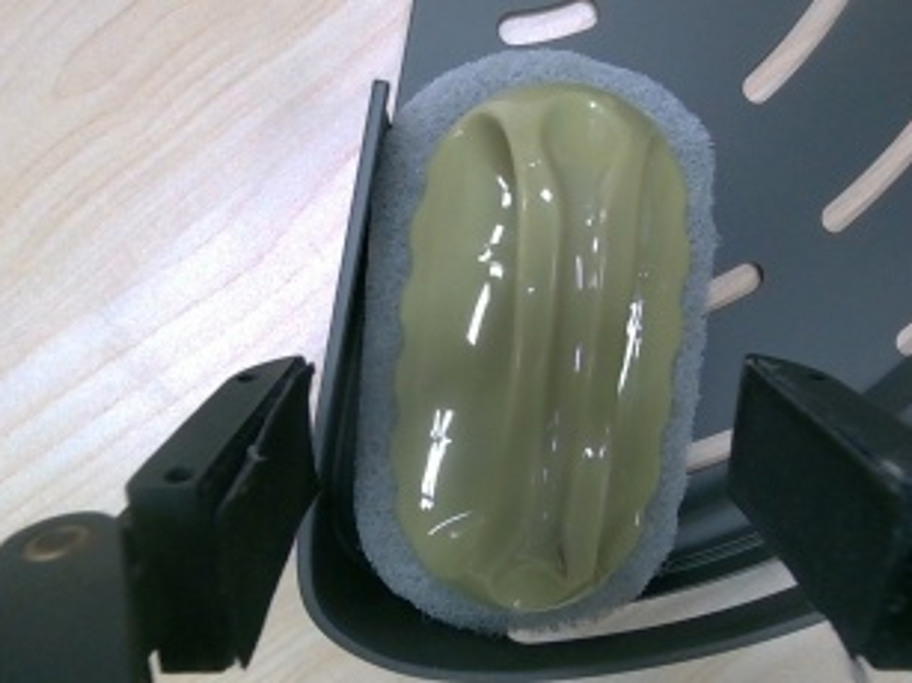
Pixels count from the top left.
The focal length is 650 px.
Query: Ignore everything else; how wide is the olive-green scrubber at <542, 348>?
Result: The olive-green scrubber at <542, 348>: about 79 millimeters.
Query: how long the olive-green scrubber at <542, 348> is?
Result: 136 millimeters end to end.
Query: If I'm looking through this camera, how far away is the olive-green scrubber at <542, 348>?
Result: The camera is 132 millimeters from the olive-green scrubber at <542, 348>.
